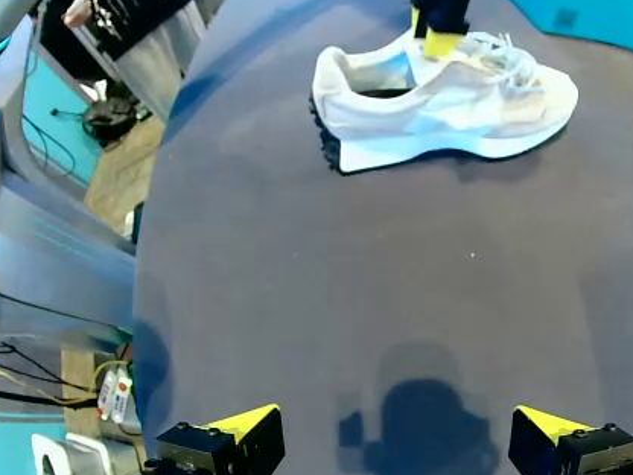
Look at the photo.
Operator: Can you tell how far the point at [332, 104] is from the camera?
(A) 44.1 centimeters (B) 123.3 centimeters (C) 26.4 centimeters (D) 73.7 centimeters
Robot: C
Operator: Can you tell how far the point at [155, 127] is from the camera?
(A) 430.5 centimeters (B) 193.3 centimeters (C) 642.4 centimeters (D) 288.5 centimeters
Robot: B
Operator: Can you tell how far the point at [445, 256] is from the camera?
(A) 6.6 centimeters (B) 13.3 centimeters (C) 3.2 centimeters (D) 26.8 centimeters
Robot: D
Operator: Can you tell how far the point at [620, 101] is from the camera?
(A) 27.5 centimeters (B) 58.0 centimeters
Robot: A
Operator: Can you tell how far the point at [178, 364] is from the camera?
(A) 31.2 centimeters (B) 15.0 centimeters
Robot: A
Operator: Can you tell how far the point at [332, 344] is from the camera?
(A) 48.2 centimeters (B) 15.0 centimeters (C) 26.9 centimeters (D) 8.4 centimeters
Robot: C
